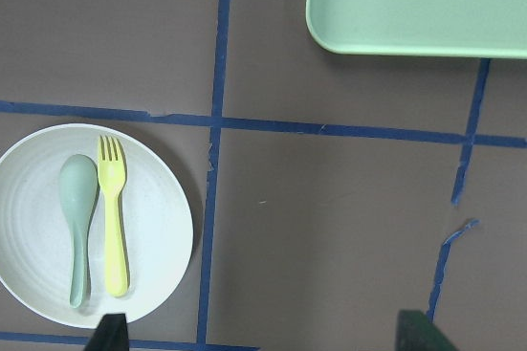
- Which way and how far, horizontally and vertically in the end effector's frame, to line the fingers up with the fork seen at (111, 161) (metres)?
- You'd move 0.126 metres left and 0.034 metres up.
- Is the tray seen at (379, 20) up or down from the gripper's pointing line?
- Move up.
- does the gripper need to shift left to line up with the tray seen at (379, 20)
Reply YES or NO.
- NO
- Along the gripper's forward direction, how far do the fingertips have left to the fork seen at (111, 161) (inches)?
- 10.4 inches forward.
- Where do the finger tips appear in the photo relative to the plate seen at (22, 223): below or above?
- The finger tips appear below the plate seen at (22, 223) in the photo.
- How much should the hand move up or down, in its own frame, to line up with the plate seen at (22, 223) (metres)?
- You'd move 0.026 metres down.
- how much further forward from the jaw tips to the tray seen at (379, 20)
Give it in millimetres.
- I'd say 271 millimetres.
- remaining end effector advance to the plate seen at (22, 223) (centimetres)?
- 26.7 centimetres more.
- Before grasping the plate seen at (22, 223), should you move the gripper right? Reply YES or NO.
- NO
